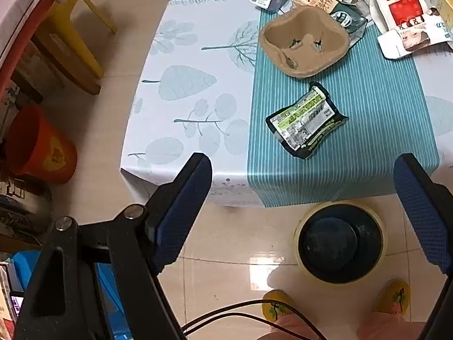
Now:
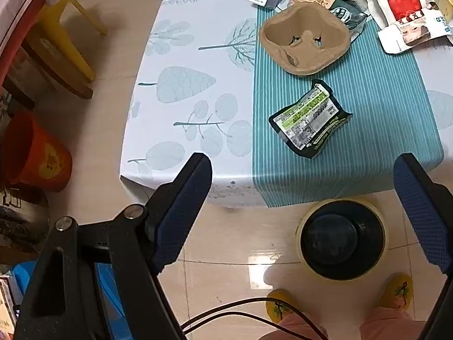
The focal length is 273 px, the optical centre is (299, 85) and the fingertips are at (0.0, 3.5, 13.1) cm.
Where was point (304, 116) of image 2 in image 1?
[300, 118]
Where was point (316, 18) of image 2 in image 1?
[317, 22]
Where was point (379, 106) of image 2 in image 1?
[377, 110]
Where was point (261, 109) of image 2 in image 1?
[259, 109]
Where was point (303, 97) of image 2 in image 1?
[300, 99]
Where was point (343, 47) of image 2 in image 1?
[342, 51]
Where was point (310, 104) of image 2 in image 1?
[306, 106]
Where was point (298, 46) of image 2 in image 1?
[298, 49]
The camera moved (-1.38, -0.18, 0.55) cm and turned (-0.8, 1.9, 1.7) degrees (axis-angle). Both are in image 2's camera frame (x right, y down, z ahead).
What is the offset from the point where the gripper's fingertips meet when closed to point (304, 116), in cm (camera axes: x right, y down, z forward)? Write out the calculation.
In image 1: (300, 118)
Lens distortion: small
Without the rotation = (300, 118) rotated by (0.8, -1.9, -1.7) degrees = (292, 114)
Parallax in x = 292 - 304 = -12 px
Pixels from centre = 292 - 299 = -7 px
Depth = (focal length * move right - pixels from centre * move ahead) / parallax = (273 * (-1.38) - (-7) * 0.55) / (-12) = (-376.74 - (-3.85)) / (-12) = -372.89 / (-12) = 31.1 cm
Right of the camera = (x - centre x) * depth / focal length = (304 - 299) * 31.1 / 273 = 0.6 cm
Down from the camera = (y - centre y) * depth / focal length = (116 - 85) * 31.1 / 273 = 3.5 cm
Offset = (right, down, depth) - fingertips = (0.6, 3.5, 31.1) - (0.0, 3.5, 13.1) = (0.6, 0.0, 18.0) cm
Between the fingers? no
